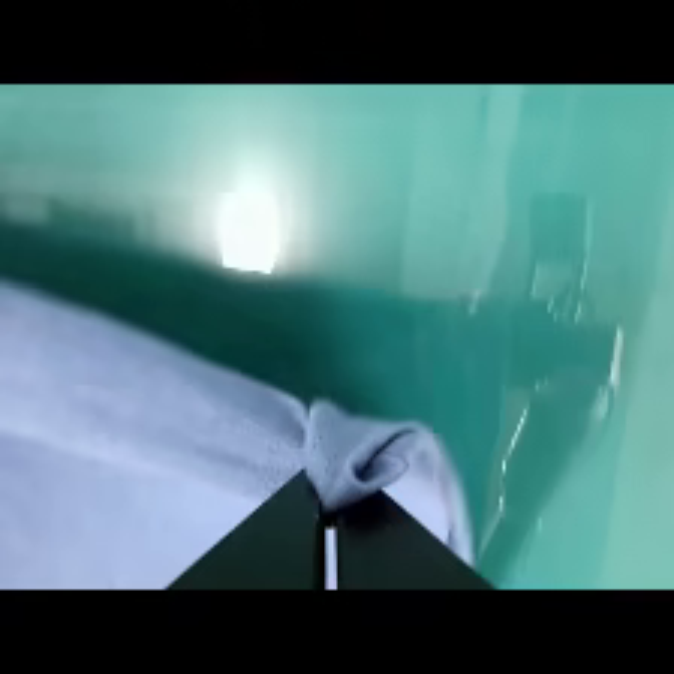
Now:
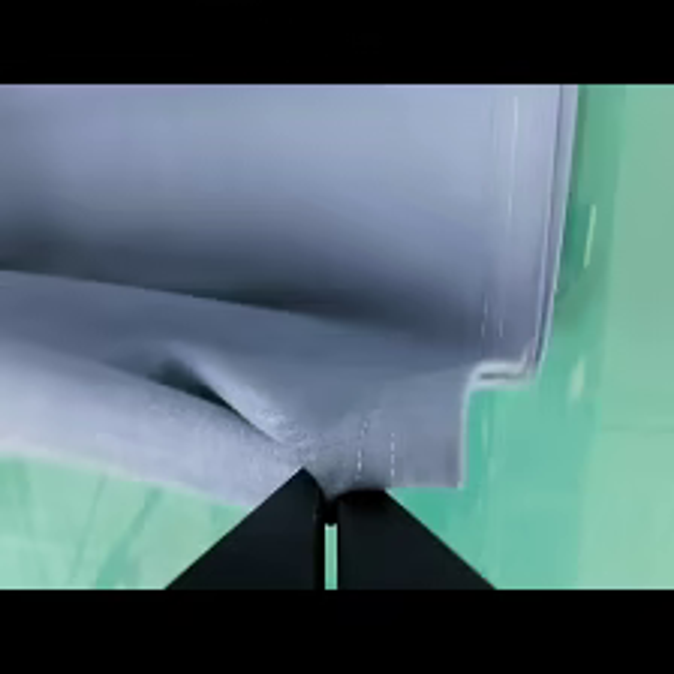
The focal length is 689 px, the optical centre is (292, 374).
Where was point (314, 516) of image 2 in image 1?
on the gripper
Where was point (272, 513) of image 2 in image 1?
on the gripper
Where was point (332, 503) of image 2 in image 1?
on the gripper
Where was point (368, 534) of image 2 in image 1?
on the gripper
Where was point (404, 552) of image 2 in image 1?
on the gripper
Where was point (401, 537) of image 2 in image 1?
on the gripper
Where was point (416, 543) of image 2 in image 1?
on the gripper
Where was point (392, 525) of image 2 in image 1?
on the gripper
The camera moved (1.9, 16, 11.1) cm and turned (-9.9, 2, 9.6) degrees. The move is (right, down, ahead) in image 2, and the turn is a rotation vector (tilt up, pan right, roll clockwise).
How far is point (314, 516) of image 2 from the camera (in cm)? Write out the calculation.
In image 1: it moves with the camera, so can't triangulate
Depth ≈ 13.2 cm
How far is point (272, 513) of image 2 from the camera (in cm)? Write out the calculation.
In image 1: it moves with the camera, so can't triangulate
Depth ≈ 13.2 cm
